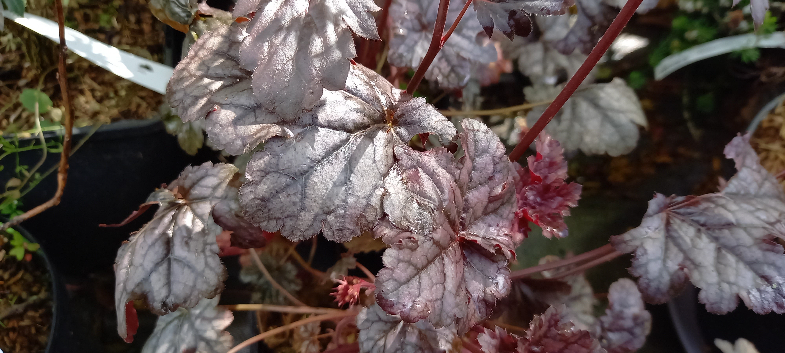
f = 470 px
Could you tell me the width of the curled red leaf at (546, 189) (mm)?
27 millimeters.
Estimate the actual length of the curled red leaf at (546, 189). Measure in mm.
43 millimeters.
